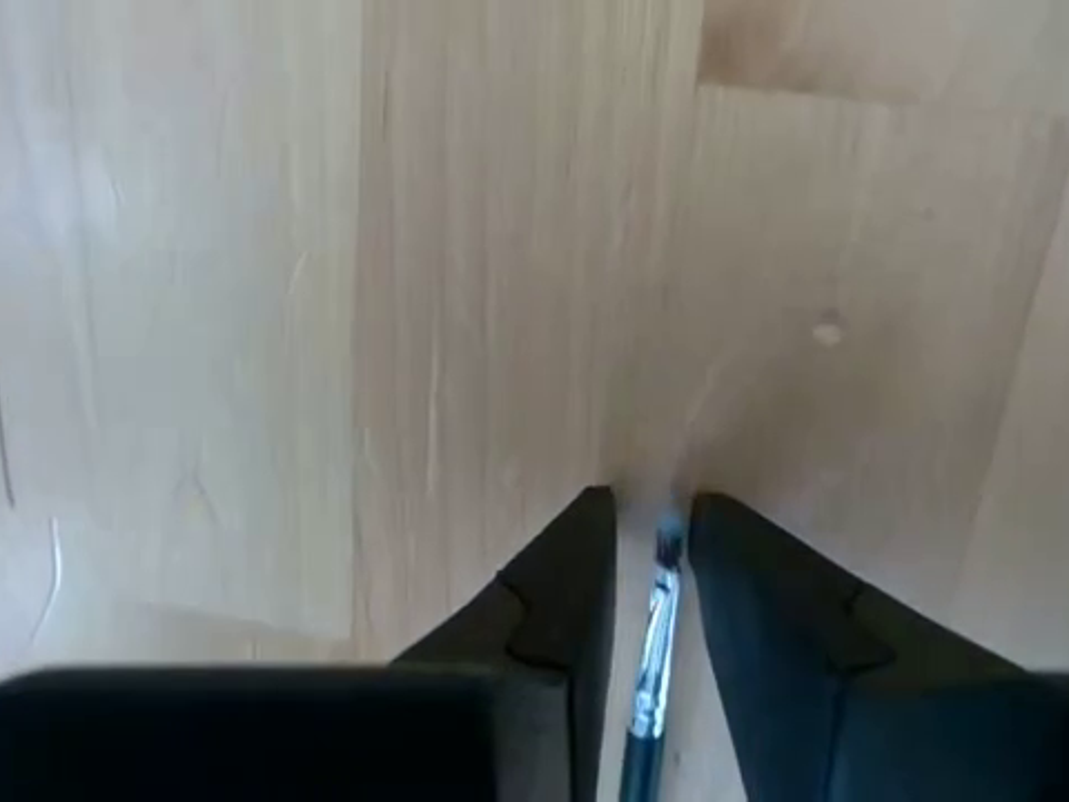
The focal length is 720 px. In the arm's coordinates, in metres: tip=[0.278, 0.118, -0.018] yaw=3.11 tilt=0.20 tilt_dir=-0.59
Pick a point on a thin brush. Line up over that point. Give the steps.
Thin brush: pixel (655, 664)
Where the gripper would land: (665, 518)
Offset right in the image ≈ -0.001 m
Offset up in the image ≈ -0.024 m
Image right, in the arm's axes = (cos(yaw), sin(yaw)) = (cos(3.11), sin(3.11)) = (-1.000, 0.032)
Image up, in the arm's axes = (-sin(yaw), cos(yaw)) = (-0.032, -1.000)
Move = offset right × image right + offset up × image up = -0.001 × (-1.000, 0.032) + (-0.024) × (-0.032, -1.000) = (0.002, 0.024) m
New position = tip + move = (0.278, 0.118) + (0.002, 0.024) = (0.280, 0.142) m
Length of the move = √(0.002² + 0.024²) = 0.024 m
Already lined up (within 0.02 m)? 0.024 ≥ 0.02, so no
